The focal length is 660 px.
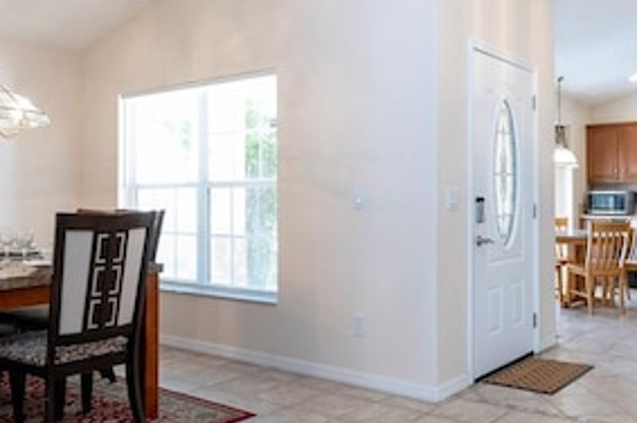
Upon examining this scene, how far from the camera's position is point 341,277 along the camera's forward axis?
4.08m

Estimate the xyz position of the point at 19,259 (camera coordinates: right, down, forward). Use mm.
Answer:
(-1576, 254, 3725)

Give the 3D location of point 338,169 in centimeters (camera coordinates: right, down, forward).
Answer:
(14, -26, 409)

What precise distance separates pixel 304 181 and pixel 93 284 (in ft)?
5.25

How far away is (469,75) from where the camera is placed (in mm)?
3883

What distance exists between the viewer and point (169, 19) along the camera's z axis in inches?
204

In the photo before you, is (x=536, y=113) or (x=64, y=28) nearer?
(x=536, y=113)

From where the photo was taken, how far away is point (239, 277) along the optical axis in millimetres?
4874

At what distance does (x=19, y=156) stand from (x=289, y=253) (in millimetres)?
2715

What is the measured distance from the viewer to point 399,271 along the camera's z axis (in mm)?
3778

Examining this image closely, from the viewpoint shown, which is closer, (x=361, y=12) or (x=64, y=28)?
(x=361, y=12)

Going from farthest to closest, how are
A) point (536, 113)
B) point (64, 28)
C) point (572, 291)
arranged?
point (572, 291) → point (64, 28) → point (536, 113)

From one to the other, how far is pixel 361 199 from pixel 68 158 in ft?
10.5

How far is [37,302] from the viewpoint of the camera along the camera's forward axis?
3.19m

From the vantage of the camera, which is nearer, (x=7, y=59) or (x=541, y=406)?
(x=541, y=406)

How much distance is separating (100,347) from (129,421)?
0.55 m

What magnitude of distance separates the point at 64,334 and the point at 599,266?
499cm

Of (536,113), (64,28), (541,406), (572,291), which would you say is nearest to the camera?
(541,406)

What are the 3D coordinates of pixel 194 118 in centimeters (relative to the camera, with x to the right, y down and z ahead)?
(-92, -71, 515)

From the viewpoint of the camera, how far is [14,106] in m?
3.85

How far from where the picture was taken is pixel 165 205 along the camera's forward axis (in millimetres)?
5431

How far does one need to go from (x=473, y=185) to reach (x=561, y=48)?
10.4 ft

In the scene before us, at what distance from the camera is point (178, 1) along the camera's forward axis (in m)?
5.09
